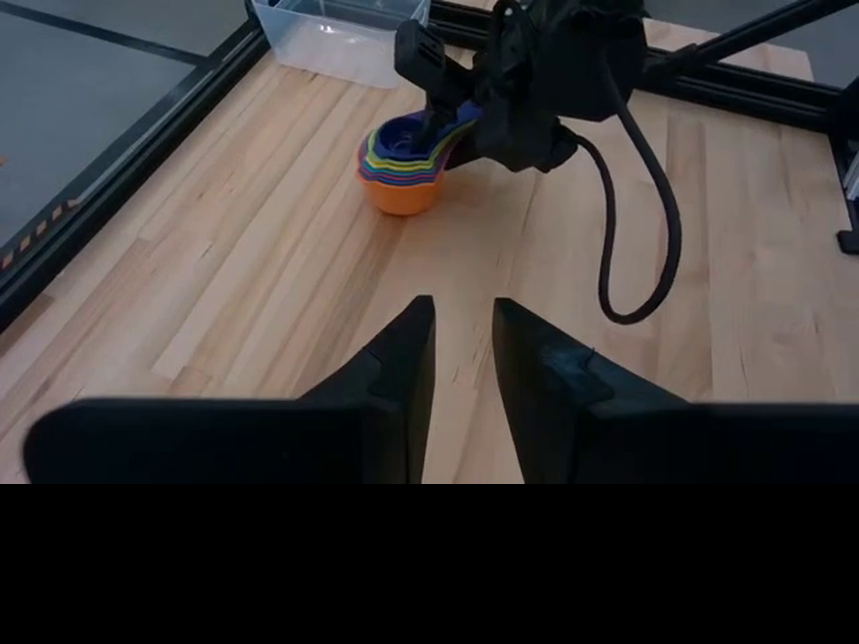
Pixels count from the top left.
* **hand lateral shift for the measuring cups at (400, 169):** left 4.0 centimeters
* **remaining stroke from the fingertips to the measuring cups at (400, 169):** 28.8 centimeters
